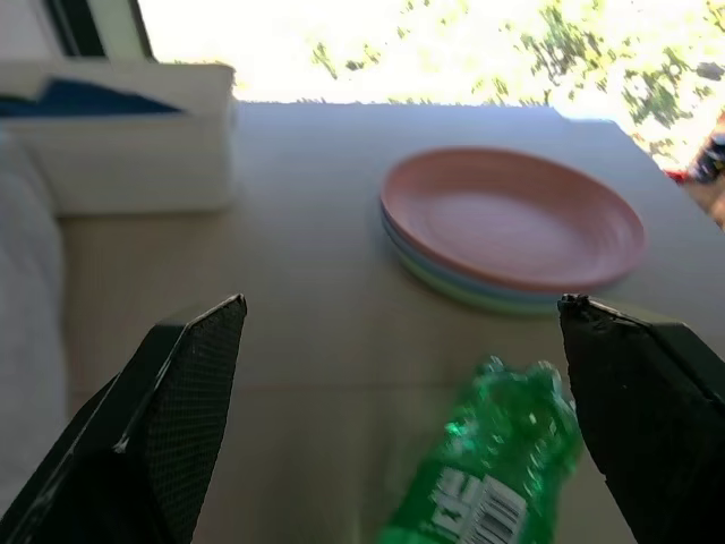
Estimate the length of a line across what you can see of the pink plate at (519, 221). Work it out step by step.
Physical span ~ 20.3 cm
Edges: (384, 187), (642, 252)
Apparent span = sqrt((642 - 384)**2 + (252 - 187)**2) = 266 px
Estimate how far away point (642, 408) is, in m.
0.07
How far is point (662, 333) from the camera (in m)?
0.07
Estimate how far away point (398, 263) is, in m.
0.34
